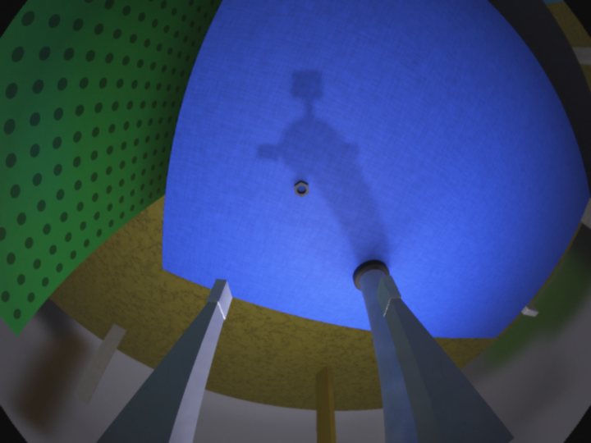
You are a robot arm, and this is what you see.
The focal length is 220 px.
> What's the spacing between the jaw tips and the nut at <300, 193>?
I estimate 29.2 cm.
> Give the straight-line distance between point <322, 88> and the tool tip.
33.3 cm in a straight line.
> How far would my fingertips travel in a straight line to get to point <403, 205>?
Something like 37.1 cm.
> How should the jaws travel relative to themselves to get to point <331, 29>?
To get to point <331, 29>: 5.1 cm to the right, 26.4 cm up and 29.5 cm forward.
